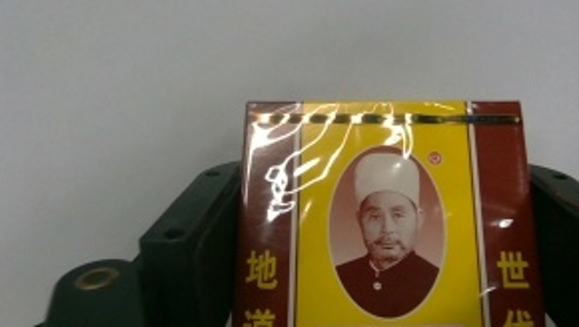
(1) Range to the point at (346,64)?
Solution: 120 millimeters.
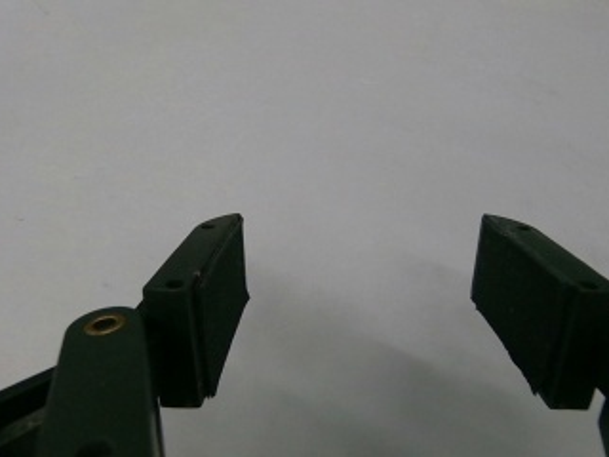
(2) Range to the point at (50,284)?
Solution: 143 millimeters.
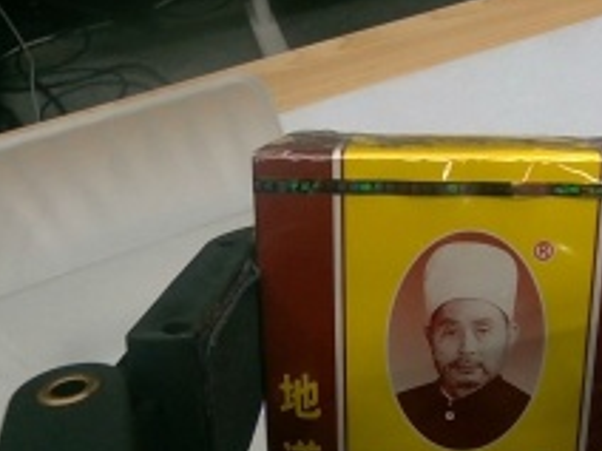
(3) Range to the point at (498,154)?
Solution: 79 millimeters.
